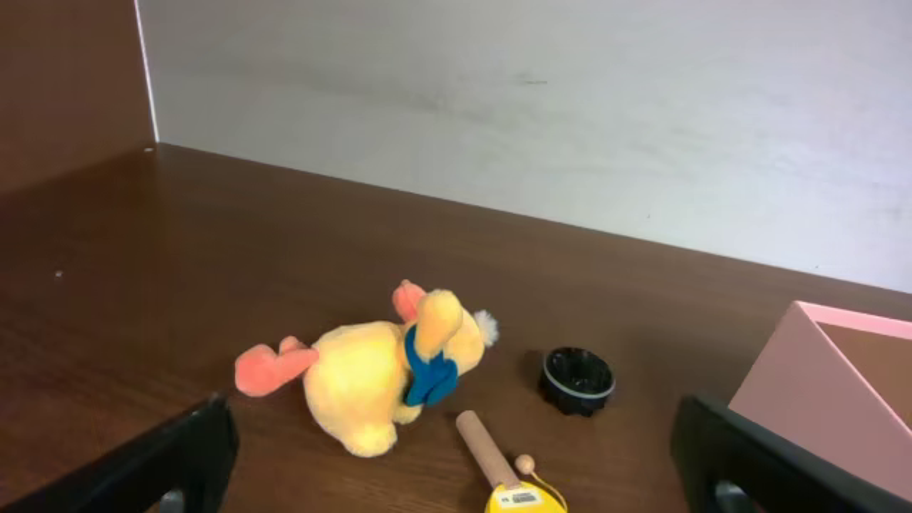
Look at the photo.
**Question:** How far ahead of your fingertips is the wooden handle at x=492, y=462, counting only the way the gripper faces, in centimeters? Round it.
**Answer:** The wooden handle at x=492, y=462 is 12 centimeters ahead.

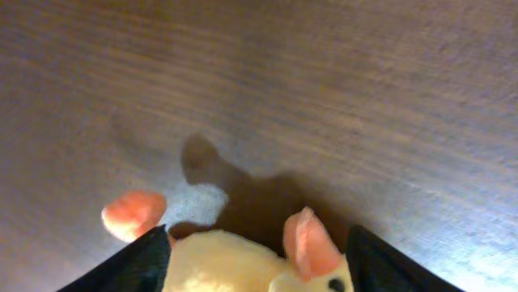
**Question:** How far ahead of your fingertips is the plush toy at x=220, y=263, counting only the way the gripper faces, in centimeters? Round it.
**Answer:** The plush toy at x=220, y=263 is 2 centimeters ahead.

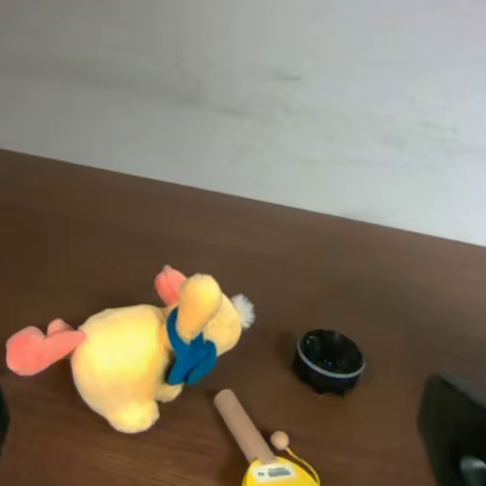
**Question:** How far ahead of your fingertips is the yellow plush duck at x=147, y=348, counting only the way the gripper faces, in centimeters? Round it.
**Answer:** The yellow plush duck at x=147, y=348 is 14 centimeters ahead.

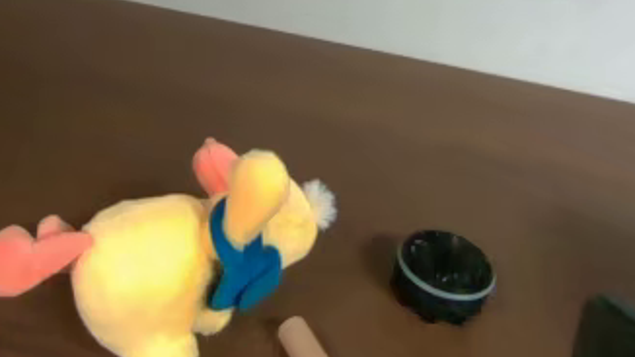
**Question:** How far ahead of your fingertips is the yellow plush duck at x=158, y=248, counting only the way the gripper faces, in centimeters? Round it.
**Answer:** The yellow plush duck at x=158, y=248 is 14 centimeters ahead.

